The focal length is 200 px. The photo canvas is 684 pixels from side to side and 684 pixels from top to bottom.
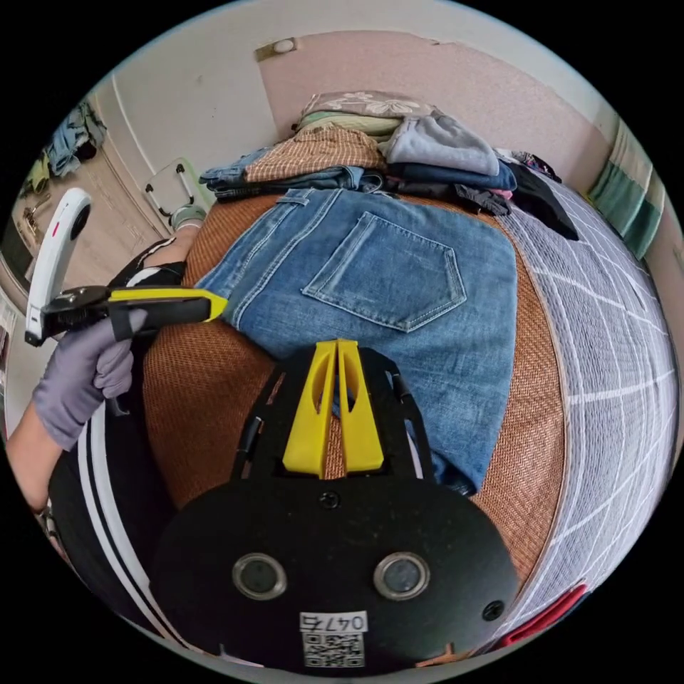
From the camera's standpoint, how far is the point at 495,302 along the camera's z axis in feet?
0.685

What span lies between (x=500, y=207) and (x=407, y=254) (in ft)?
1.041

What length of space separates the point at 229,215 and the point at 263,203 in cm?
9.9

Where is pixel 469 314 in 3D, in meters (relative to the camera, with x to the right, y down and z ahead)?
(0.147, -0.040, 0.208)

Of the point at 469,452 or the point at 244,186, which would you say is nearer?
the point at 469,452

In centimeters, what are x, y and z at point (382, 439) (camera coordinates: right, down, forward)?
(1.4, 3.3, 6.8)

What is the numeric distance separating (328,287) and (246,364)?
14.4cm

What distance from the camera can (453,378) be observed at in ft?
0.595

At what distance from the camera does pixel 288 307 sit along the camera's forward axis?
0.760 feet

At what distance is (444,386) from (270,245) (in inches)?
11.72

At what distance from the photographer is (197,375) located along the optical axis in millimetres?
243

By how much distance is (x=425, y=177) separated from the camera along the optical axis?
310 millimetres

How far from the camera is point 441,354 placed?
0.642 ft

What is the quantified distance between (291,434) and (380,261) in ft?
0.789

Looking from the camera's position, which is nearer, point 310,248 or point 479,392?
point 479,392

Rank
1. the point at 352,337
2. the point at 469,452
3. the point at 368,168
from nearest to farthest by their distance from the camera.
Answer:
1. the point at 469,452
2. the point at 352,337
3. the point at 368,168

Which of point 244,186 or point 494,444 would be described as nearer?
point 494,444

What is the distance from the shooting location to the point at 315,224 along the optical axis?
10.89 inches

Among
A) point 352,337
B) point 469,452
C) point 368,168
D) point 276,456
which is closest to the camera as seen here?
point 276,456

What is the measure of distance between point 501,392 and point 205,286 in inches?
16.26

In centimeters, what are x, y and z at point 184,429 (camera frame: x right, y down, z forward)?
(-22.2, 11.3, 21.2)

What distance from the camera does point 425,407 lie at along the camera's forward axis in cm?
17.2

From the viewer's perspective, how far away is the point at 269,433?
0.068 m
